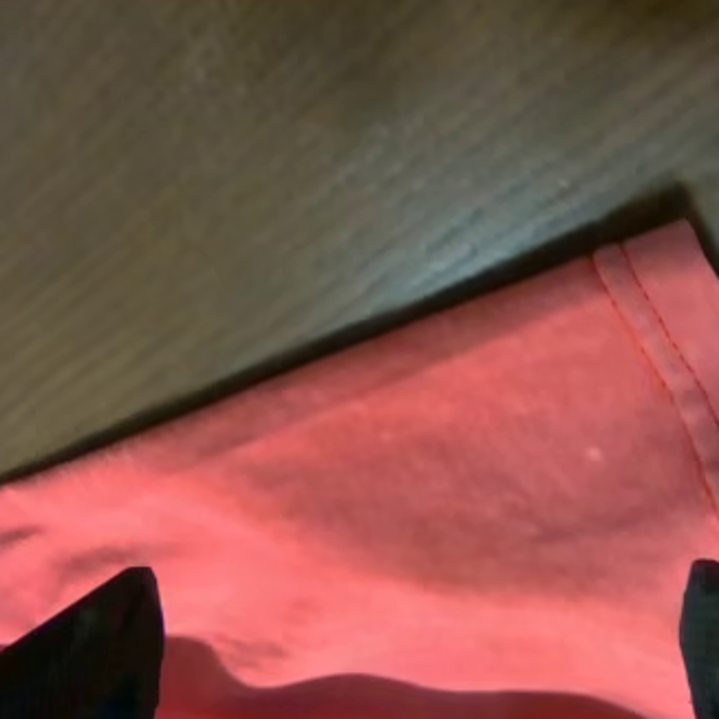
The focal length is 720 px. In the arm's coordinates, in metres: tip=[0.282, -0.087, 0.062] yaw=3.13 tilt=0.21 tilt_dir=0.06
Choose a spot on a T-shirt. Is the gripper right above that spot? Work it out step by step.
T-shirt: at (420, 526)
Spot straight below the gripper: (486, 386)
Gap right in the image ≈ -0.015 m
Gap up in the image ≈ -0.039 m
Image right, in the arm's axes = (cos(yaw), sin(yaw)) = (cos(3.13), sin(3.13)) = (-1.000, 0.012)
Image up, in the arm's axes = (-sin(yaw), cos(yaw)) = (-0.012, -1.000)
Move = gap right * image right + gap up * image up = -0.015 * (-1.000, 0.012) + (-0.039) * (-0.012, -1.000) = (0.015, 0.039) m
Target = tip + move = (0.282, -0.087) + (0.015, 0.039) = (0.297, -0.048) m
Length of the move = sqrt(0.015^2 + 0.039^2) = 0.042 m
Lined up (within 0.02 m)? 0.042 >= 0.02, so no
